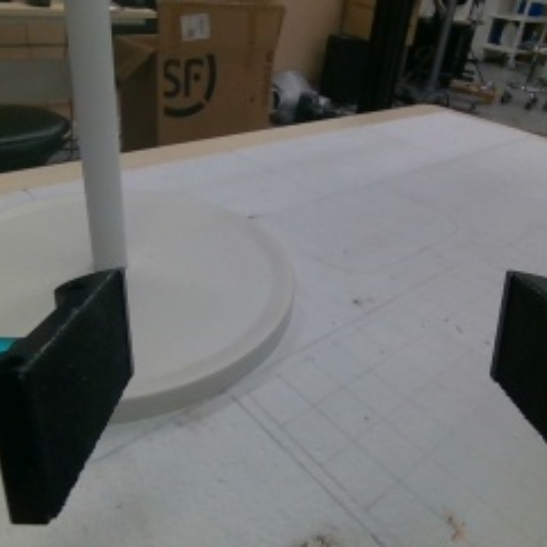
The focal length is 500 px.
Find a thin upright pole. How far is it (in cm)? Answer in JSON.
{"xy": [96, 137], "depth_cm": 23.8}
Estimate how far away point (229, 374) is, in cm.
22.5
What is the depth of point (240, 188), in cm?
44.6
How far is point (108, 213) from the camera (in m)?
0.26
